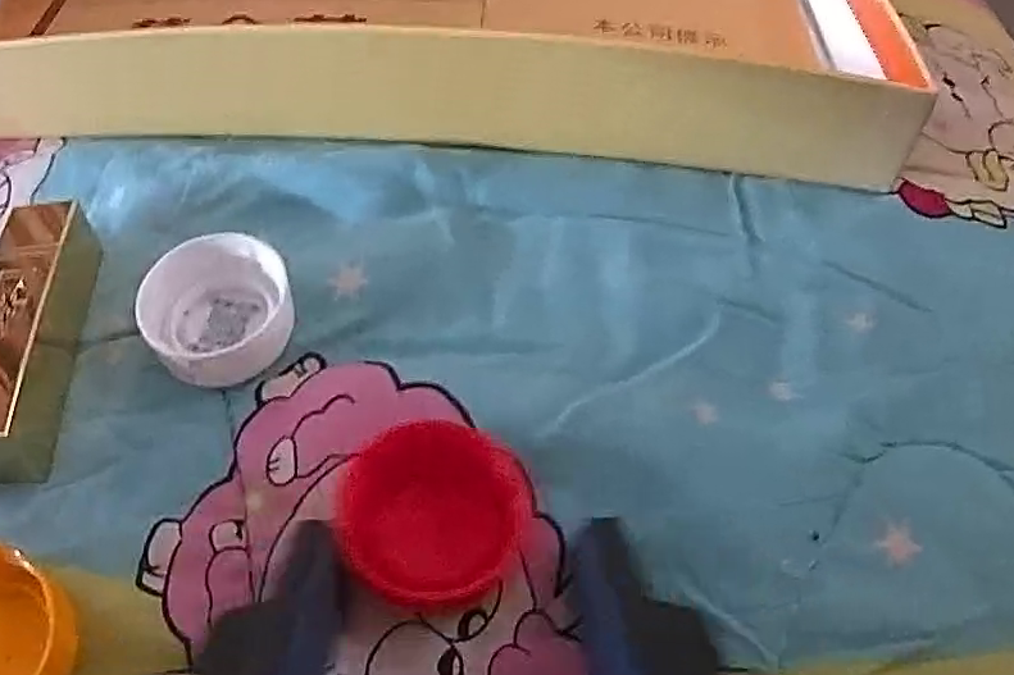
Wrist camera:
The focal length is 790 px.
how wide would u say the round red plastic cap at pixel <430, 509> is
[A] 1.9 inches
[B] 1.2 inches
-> B
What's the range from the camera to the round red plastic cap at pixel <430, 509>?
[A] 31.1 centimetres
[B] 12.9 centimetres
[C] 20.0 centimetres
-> B
